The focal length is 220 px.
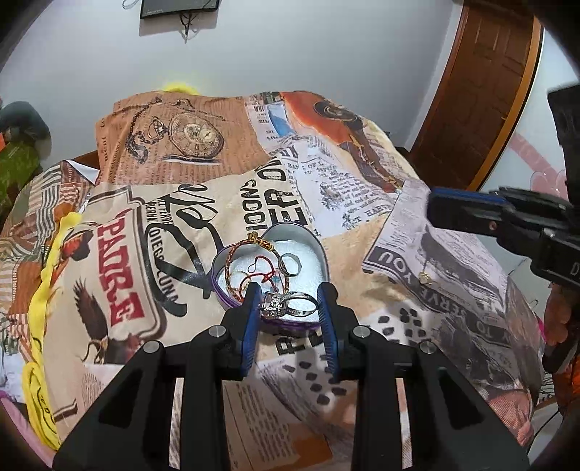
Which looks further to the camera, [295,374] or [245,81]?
[245,81]

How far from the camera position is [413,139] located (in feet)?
6.069

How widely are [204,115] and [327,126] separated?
1.068 ft

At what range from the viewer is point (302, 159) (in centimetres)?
35.8

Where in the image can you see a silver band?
[290,262]

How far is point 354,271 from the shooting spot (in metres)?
0.210

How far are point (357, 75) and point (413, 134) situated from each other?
96.8cm

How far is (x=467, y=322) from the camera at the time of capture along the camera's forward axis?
15.8cm

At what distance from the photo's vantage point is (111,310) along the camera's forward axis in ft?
0.458

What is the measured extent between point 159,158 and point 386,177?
454 millimetres

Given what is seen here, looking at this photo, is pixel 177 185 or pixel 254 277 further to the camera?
pixel 177 185

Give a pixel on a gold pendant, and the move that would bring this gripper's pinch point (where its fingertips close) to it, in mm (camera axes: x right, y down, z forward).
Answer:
[423,277], offset (142, 12, 72)

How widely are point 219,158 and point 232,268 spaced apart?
0.327 metres

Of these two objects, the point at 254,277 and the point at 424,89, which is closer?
the point at 254,277

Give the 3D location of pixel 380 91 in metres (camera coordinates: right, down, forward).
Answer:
(0.710, -1.126, 1.402)

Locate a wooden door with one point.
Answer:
[489,90]

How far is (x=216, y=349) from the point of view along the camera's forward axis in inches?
2.77

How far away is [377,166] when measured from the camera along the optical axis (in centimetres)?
49.3

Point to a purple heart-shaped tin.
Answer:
[232, 302]

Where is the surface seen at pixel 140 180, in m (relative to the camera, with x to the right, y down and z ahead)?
(-0.267, -0.093, 0.324)

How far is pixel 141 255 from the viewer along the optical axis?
181 millimetres

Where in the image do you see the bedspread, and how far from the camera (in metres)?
(362, 203), 0.281 metres
